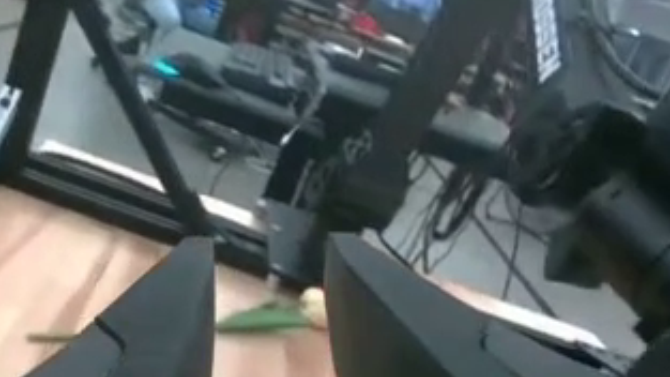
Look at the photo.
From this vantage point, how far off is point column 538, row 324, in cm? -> 92.0 cm
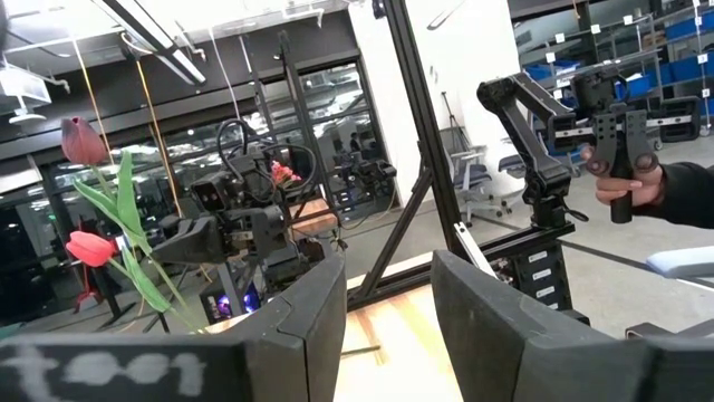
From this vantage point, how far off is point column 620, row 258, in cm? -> 240.1 cm
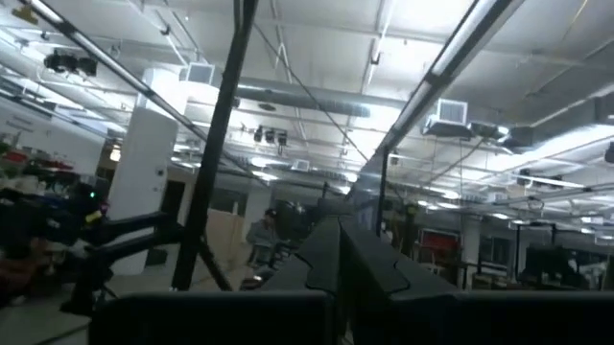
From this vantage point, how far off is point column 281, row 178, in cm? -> 500.3 cm
